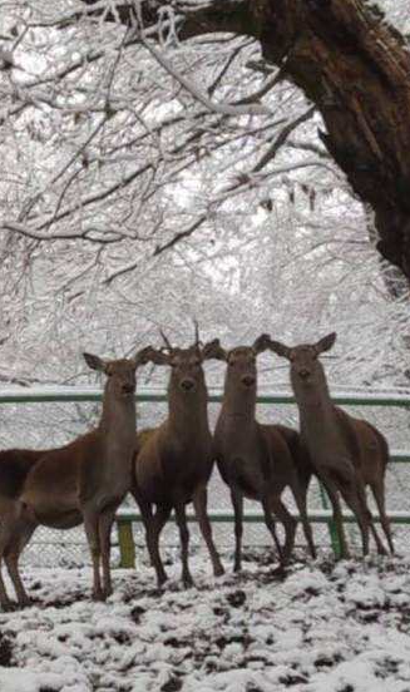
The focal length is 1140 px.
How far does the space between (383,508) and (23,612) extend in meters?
2.88

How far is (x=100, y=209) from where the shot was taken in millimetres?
7680

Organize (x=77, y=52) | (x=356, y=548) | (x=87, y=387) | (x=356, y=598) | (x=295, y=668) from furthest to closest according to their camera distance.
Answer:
(x=356, y=548) > (x=87, y=387) > (x=77, y=52) > (x=356, y=598) > (x=295, y=668)

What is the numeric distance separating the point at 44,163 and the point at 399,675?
797 cm

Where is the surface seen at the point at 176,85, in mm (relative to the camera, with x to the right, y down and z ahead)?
(-185, -1681, 7397)

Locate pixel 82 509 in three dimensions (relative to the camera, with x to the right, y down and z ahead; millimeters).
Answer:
(-689, 919, 6433)

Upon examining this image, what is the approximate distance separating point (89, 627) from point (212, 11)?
3.52 m

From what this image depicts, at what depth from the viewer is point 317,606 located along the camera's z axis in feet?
18.6

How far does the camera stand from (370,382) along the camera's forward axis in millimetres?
14030

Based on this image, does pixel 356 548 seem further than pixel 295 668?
Yes

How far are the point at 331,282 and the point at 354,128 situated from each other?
8.64 metres

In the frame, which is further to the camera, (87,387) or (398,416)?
(398,416)

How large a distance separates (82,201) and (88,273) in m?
1.64

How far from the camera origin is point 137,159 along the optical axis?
8177mm

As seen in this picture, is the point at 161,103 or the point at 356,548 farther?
the point at 356,548

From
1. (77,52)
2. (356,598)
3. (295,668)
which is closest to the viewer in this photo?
(295,668)

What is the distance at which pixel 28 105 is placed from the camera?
23.6 ft

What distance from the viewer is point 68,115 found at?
23.3ft

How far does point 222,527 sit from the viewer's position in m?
11.8

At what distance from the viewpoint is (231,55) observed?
736cm

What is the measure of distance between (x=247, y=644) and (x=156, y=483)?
1.67 m

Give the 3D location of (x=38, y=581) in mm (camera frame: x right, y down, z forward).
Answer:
(-1121, 1583, 7715)

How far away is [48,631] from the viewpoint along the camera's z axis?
215 inches
